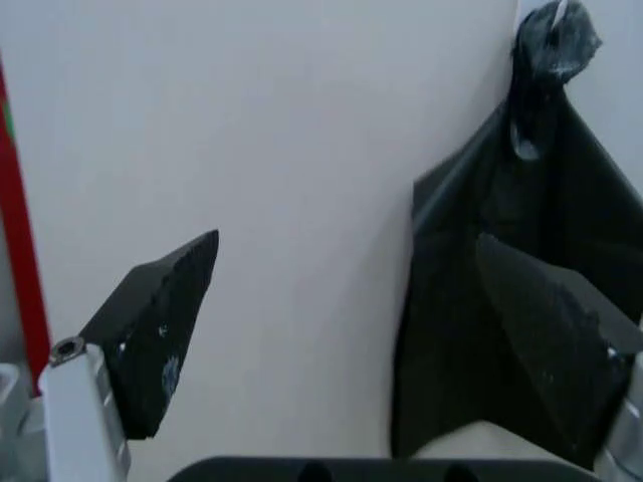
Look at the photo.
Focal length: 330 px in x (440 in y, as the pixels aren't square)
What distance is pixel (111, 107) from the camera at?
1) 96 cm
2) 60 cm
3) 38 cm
3
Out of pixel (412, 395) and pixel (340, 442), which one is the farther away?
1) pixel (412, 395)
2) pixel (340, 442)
2
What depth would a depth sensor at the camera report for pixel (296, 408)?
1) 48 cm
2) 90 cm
1
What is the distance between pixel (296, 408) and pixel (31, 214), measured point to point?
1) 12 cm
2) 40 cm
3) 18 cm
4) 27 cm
2
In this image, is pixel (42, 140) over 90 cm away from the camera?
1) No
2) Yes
1
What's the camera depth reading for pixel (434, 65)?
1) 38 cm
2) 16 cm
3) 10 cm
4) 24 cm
1
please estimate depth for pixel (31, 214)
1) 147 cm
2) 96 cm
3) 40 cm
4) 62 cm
3
